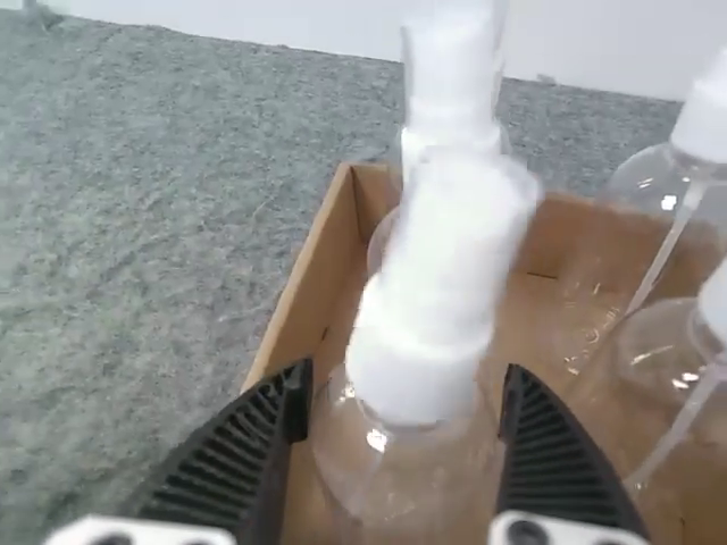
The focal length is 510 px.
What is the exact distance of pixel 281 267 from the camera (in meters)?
0.254

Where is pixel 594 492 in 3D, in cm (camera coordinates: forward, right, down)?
(9.0, 3.9, 3.8)

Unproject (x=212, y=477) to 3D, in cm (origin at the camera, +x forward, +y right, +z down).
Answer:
(9.1, -2.8, 3.6)

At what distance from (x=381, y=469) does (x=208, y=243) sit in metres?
0.178

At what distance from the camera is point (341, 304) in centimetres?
24.3

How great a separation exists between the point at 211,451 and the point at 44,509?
13.9cm

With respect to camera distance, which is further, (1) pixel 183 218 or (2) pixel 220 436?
(1) pixel 183 218

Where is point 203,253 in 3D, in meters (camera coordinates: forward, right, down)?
(0.259, -0.086, -0.010)

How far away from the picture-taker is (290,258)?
10.13 inches

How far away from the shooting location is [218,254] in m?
0.259

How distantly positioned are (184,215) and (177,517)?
0.716 ft

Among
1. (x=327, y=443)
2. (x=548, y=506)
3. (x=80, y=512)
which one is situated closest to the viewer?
(x=548, y=506)

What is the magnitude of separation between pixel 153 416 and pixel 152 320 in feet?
0.154

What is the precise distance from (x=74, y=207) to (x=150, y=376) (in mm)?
120

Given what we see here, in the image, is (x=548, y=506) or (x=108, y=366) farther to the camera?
(x=108, y=366)

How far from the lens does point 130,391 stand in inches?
8.49

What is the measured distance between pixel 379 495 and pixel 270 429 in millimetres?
35

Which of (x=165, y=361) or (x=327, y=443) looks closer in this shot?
(x=327, y=443)

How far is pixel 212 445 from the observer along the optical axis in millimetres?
100

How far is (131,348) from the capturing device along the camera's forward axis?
0.747 feet

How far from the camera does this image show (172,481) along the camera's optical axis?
90 millimetres

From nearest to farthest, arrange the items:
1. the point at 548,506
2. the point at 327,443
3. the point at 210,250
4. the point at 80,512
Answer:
the point at 548,506, the point at 327,443, the point at 80,512, the point at 210,250

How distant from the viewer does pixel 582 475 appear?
94mm
